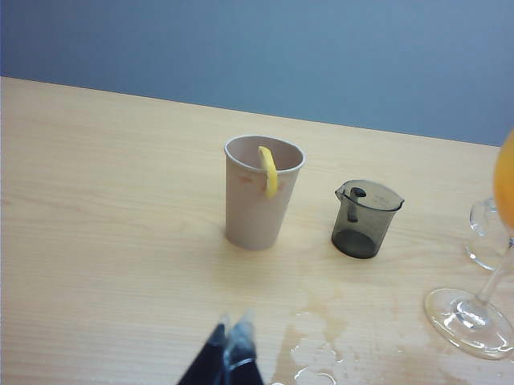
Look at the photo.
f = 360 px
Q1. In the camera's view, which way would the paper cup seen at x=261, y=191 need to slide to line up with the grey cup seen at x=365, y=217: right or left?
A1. Right

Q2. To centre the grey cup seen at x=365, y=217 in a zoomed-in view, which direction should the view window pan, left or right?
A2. Right

